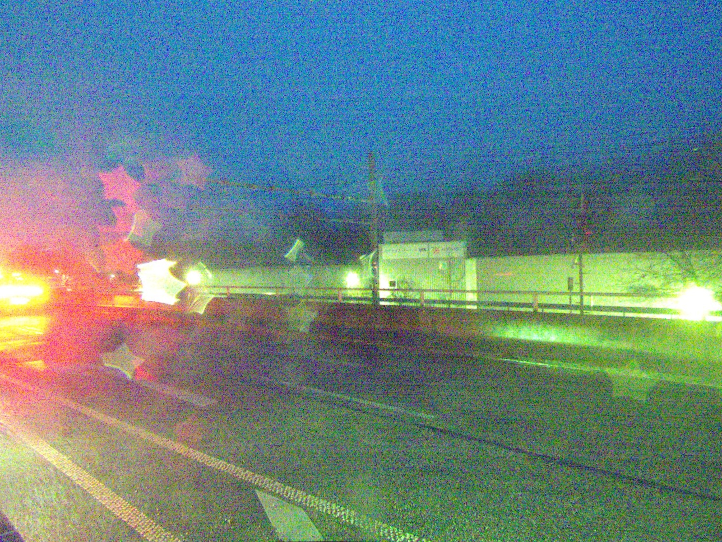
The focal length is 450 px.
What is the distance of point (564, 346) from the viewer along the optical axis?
7447 mm

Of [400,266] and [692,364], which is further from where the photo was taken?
[400,266]

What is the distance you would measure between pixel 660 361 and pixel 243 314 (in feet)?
31.3

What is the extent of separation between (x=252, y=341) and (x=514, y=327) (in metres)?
5.62

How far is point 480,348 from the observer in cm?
816

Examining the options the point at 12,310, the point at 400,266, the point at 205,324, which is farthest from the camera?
the point at 400,266

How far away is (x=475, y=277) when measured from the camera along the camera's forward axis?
4442cm

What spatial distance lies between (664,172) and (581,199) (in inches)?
622

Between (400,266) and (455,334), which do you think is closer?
(455,334)

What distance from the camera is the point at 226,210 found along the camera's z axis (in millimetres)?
20490

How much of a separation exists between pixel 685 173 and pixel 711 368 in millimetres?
23301

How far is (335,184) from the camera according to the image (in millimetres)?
16559

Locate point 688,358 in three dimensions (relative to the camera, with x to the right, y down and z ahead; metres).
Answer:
(4.45, 1.16, 6.50)

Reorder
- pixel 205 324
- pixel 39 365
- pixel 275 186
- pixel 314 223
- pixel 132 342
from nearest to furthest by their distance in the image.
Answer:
pixel 39 365 → pixel 132 342 → pixel 205 324 → pixel 275 186 → pixel 314 223

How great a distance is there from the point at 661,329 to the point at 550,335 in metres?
1.48

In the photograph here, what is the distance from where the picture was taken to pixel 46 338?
10.9 m

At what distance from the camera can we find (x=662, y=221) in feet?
79.4

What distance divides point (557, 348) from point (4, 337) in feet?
43.9

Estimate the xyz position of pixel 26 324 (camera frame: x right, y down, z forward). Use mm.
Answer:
(-11343, 1784, 14487)

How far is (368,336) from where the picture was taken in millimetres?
9725

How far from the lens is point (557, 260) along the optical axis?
143ft

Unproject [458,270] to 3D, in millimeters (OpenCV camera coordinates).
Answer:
(10712, -88, 50828)

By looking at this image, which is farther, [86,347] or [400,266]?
[400,266]
